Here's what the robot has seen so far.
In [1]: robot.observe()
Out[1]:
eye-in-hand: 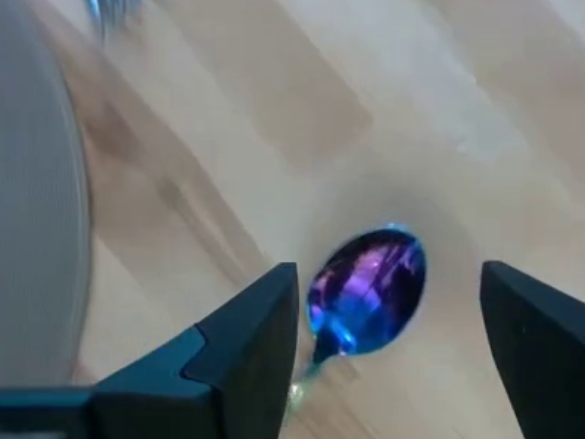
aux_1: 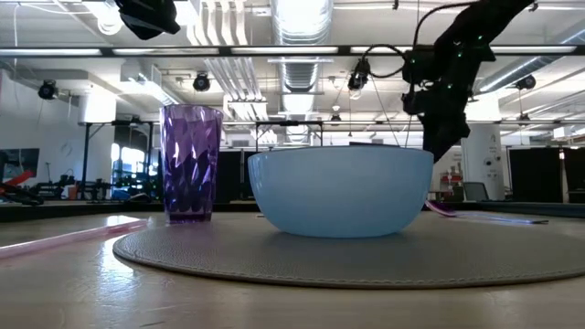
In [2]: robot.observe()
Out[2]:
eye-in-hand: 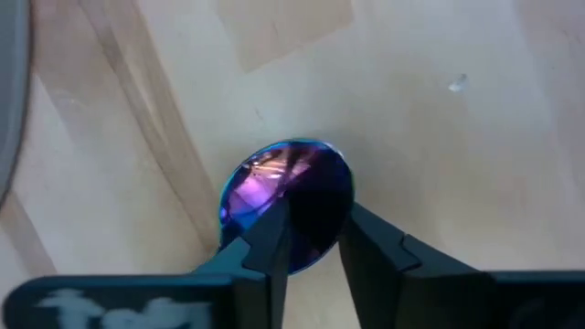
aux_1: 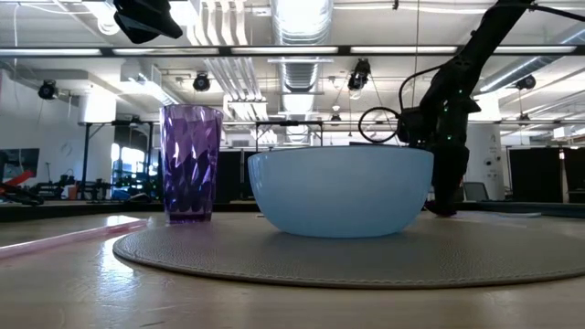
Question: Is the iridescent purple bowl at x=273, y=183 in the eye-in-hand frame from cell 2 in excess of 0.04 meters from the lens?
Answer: yes

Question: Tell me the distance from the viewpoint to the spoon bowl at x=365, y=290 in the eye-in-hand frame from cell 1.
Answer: Approximately 0.179 meters.

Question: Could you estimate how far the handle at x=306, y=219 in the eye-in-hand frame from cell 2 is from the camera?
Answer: Roughly 0.102 meters from the viewpoint.

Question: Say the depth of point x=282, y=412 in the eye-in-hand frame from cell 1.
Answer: Point x=282, y=412 in the eye-in-hand frame from cell 1 sits about 0.092 meters away.

